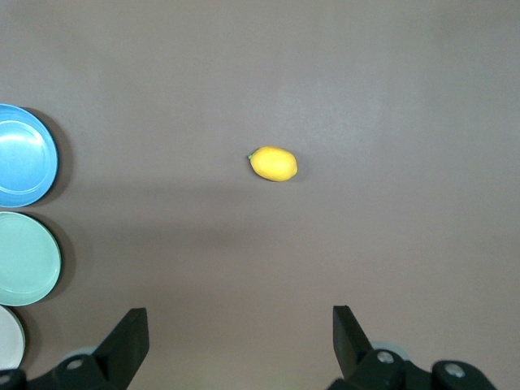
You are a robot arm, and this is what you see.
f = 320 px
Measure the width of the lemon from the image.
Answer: I'd put it at 8.3 cm.
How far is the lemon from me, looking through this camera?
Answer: Looks like 56.5 cm.
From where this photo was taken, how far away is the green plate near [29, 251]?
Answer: 64.6 cm.
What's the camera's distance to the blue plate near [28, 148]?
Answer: 60.9 cm.
